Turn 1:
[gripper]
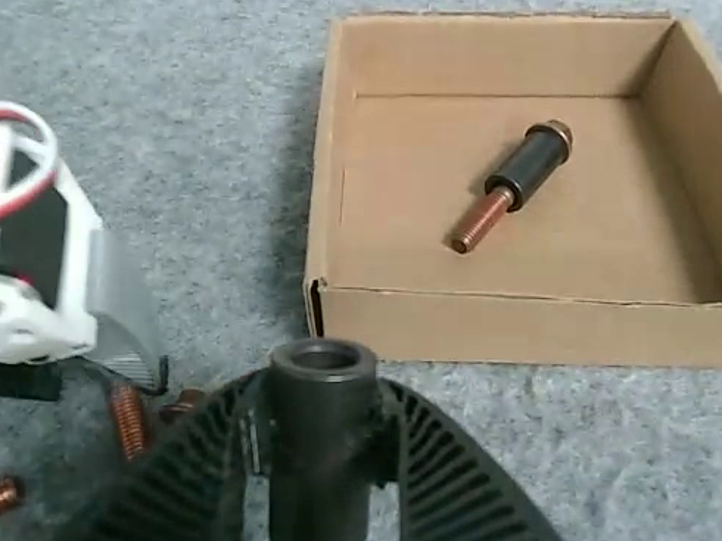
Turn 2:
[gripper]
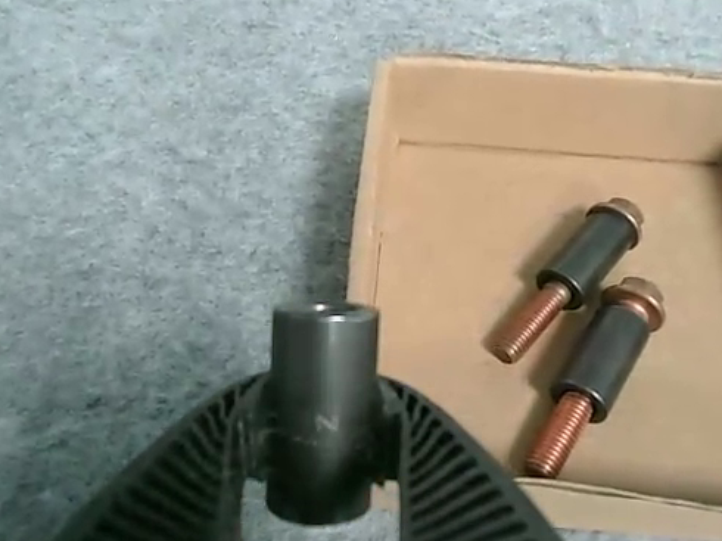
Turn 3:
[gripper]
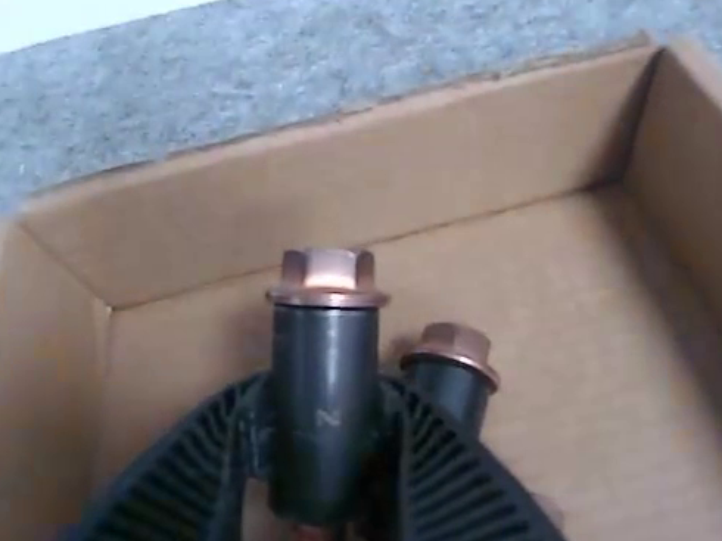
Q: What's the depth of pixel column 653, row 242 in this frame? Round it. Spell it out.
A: sixteen centimetres
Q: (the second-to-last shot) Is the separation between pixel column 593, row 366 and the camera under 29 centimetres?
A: yes
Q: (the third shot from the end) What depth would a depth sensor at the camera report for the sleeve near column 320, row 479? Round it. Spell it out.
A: eleven centimetres
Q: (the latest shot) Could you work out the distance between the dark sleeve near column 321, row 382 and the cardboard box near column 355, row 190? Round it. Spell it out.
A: seven centimetres
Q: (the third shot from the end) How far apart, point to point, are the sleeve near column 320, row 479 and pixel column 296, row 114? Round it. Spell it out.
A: twenty-three centimetres
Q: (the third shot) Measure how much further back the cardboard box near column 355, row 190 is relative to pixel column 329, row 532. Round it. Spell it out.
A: five centimetres
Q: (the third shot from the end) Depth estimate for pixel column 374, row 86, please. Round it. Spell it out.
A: thirty-one centimetres
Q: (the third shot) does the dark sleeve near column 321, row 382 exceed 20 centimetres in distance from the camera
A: no
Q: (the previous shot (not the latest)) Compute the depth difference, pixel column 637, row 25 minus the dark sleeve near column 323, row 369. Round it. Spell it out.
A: twenty-two centimetres
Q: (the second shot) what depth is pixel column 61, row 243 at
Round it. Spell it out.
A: twenty-five centimetres
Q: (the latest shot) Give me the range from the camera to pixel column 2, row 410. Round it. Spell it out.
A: thirteen centimetres
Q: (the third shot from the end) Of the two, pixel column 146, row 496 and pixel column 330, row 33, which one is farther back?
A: pixel column 330, row 33
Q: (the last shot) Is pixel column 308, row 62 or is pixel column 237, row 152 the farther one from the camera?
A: pixel column 308, row 62
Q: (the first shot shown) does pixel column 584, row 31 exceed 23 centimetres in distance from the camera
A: yes
